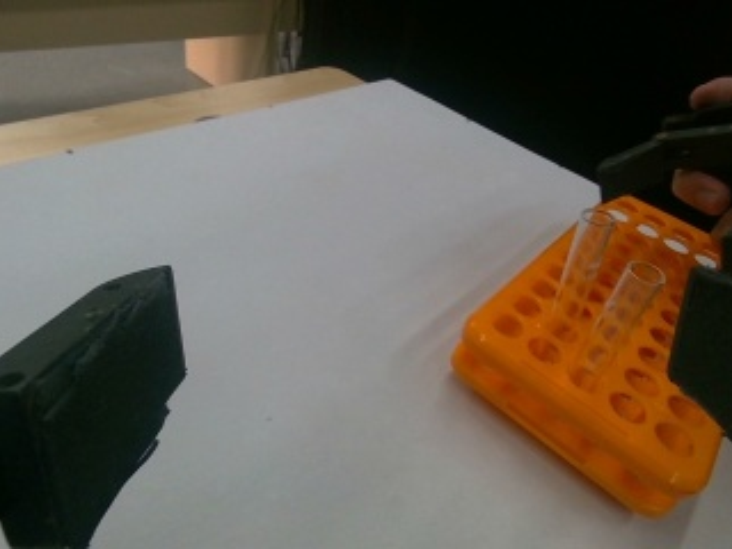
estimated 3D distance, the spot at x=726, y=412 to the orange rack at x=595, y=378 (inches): 6.6
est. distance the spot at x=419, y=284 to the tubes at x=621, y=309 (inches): 6.2
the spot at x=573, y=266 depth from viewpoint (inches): 9.6
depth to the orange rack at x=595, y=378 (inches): 9.3
